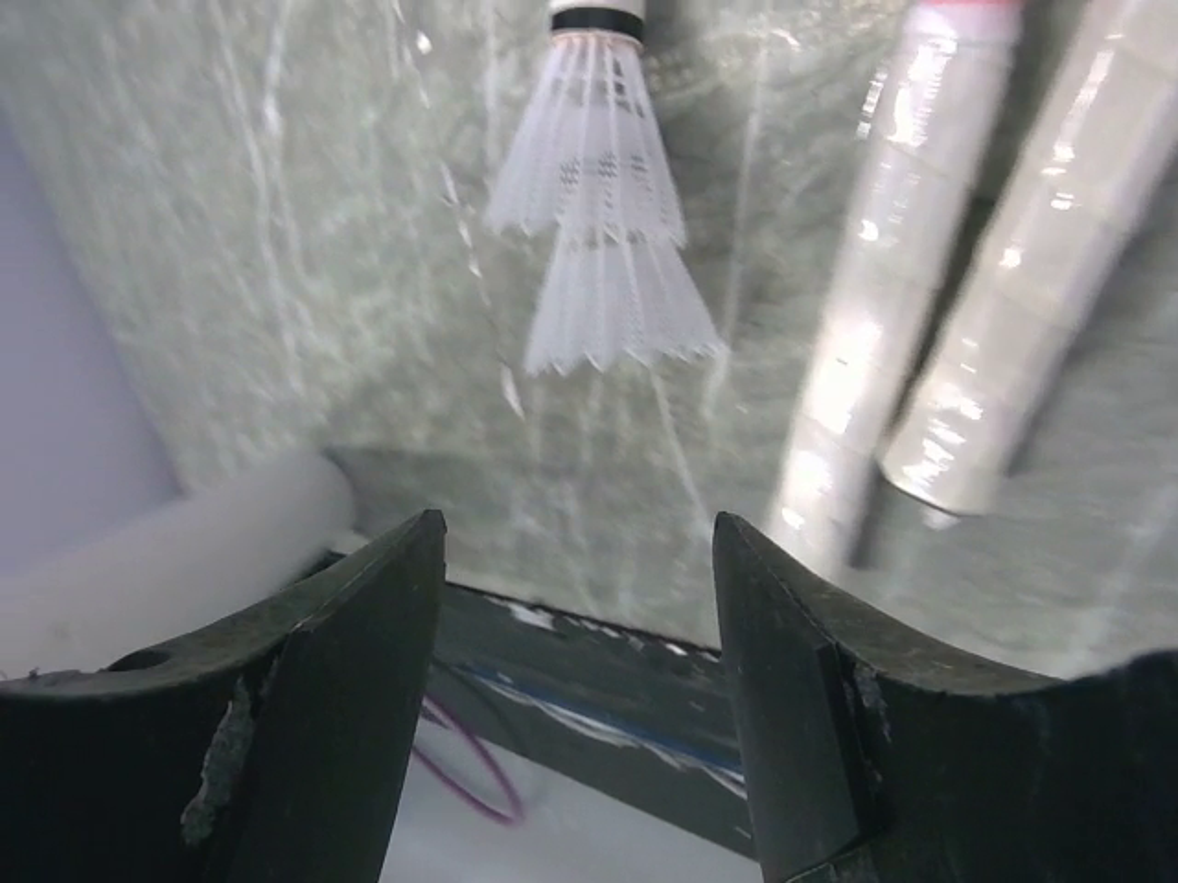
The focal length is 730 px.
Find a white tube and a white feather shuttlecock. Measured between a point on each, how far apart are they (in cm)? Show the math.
White tube: at (1101, 142), depth ~ 13.9 cm
White feather shuttlecock: at (619, 298), depth ~ 21.4 cm
Gap across the image ~ 9.4 cm
Depth gap = 21.4 - 13.9 = 7.5 cm
Total distance = sqrt(gap across the image**2 + depth gap**2) = sqrt(9.4**2 + 7.5**2) = 12.0 cm
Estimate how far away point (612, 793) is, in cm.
39.3
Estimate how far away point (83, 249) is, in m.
0.588
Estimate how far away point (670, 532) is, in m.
0.290
